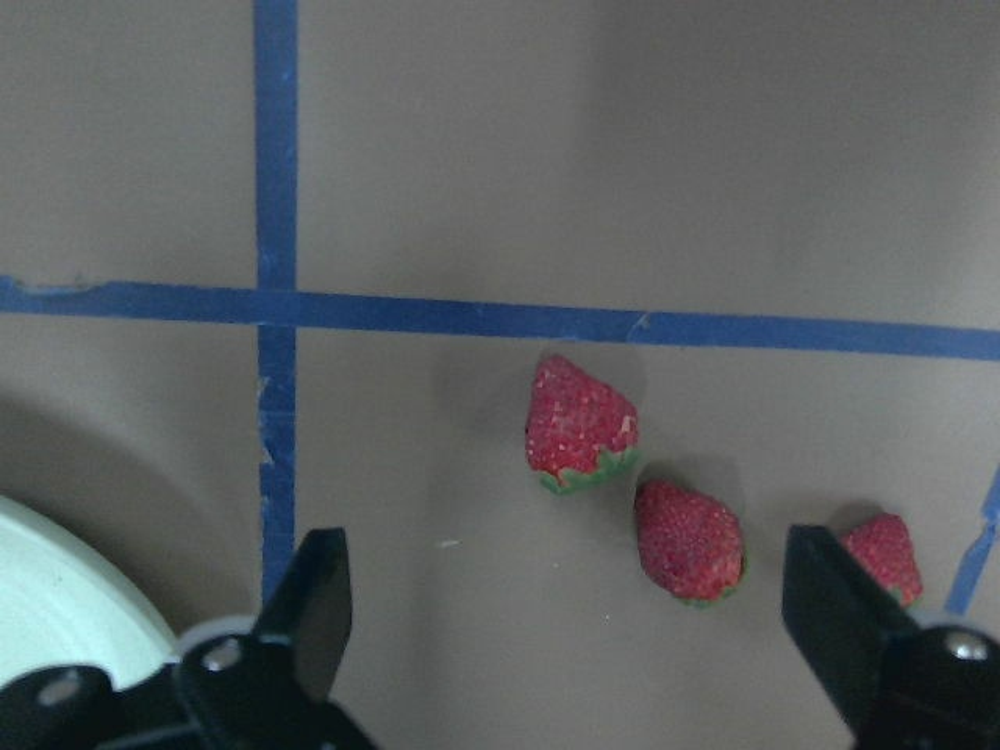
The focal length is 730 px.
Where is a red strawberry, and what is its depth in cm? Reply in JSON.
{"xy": [582, 430], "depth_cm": 18.8}
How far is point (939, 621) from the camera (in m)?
0.264
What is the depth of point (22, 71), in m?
0.163
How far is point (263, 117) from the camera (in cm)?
17.4
